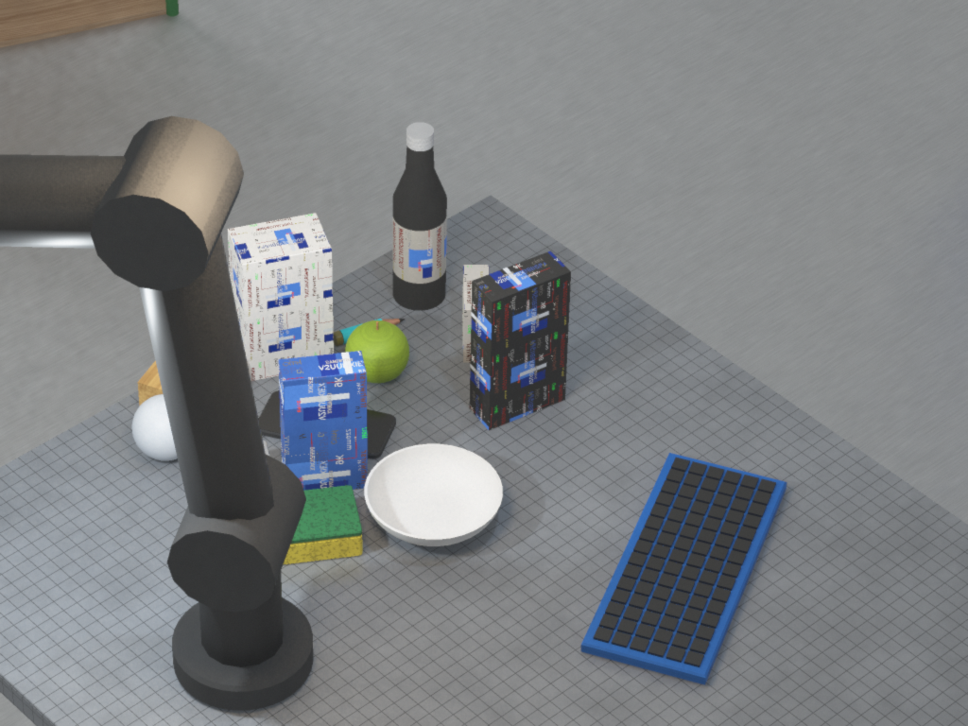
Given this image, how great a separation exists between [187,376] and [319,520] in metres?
0.436

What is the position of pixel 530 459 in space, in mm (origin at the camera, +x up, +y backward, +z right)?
(-103, -3415, 50)

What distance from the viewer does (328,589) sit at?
3264 millimetres

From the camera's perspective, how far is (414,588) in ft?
10.718

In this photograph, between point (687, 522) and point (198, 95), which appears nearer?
point (687, 522)

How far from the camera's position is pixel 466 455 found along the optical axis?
3.368m

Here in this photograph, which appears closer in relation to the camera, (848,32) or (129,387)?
(129,387)

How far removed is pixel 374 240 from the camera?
16.164 ft

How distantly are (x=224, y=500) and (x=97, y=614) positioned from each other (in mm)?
312

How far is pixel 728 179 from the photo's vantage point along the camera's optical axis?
505.8 cm

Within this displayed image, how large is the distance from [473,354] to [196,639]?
1.536 ft

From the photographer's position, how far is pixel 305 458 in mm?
3333

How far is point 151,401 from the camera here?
11.067 feet

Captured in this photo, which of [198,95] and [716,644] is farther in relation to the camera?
[198,95]

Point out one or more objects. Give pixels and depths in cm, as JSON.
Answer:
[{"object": "bowl", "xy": [433, 494], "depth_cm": 336.5}]

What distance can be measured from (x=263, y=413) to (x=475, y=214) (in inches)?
16.79

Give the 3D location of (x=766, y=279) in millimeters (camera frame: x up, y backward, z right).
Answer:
(128, -4873, 430)

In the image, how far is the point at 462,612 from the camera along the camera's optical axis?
324.3 centimetres
